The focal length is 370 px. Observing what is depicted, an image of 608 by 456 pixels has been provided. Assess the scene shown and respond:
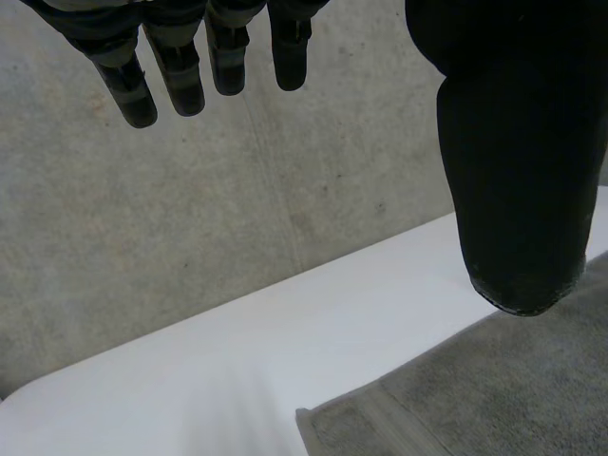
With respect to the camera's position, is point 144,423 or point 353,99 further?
point 353,99

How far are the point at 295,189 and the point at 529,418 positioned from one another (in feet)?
1.757

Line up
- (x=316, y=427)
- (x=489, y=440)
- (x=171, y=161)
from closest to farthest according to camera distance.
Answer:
(x=489, y=440) → (x=316, y=427) → (x=171, y=161)

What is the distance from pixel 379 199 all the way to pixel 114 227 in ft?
1.720

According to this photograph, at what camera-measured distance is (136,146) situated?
2.074ft

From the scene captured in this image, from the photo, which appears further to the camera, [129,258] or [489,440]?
[129,258]

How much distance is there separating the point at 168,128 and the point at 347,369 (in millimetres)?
489

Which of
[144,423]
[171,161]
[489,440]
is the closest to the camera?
[489,440]

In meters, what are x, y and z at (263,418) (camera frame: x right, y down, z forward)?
(-0.046, 0.207, 0.411)

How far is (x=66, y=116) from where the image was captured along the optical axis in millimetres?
590

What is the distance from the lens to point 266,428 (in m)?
0.394

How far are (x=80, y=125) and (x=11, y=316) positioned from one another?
340 millimetres

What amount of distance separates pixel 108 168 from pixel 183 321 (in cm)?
30.8

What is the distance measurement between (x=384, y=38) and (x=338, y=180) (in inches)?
11.73

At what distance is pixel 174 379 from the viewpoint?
1.749ft

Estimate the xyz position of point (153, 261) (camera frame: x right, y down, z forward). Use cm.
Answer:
(-27.6, 5.6, 67.9)

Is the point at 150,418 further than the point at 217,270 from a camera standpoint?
No

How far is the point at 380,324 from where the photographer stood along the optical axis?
20.57 inches

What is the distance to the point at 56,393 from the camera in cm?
58.7

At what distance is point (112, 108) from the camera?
1.998ft

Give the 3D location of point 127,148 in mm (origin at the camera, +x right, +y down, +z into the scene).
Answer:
(-300, -140, 628)

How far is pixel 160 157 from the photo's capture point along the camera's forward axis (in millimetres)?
648

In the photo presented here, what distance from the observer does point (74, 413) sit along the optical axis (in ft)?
1.718
